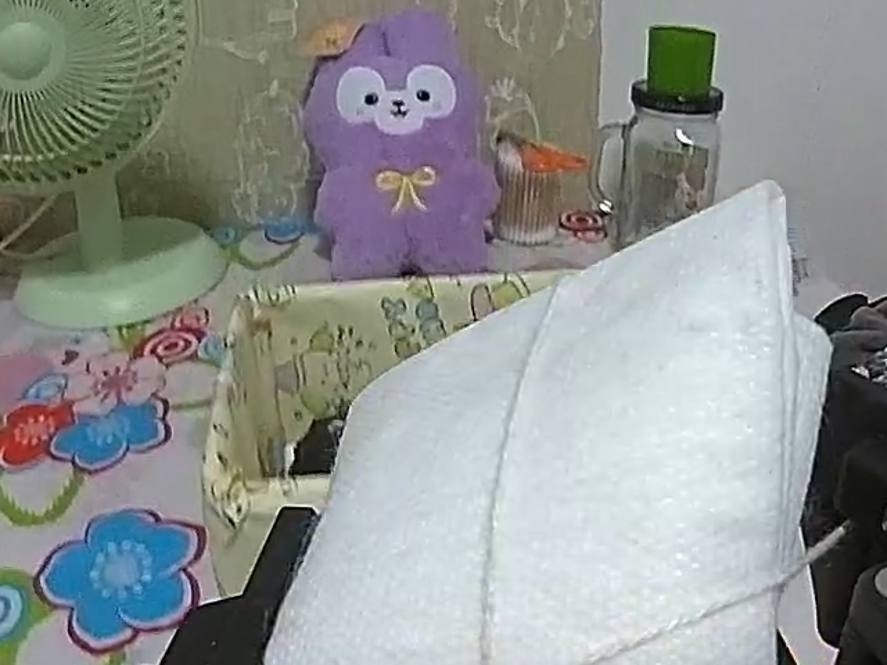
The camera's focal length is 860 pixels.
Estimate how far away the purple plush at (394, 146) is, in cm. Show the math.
Physical size ≈ 12.4 cm
Edge pixels: (317, 156), (479, 136)
Apparent size = sqrt((479 - 317)^2 + (156 - 136)^2) = 163 px
Distance = focal length * physical size / apparent size = 860 * 12.4 / 163 = 65.4 cm
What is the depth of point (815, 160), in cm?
79.8
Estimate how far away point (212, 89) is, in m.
0.690
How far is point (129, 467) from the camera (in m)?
0.431
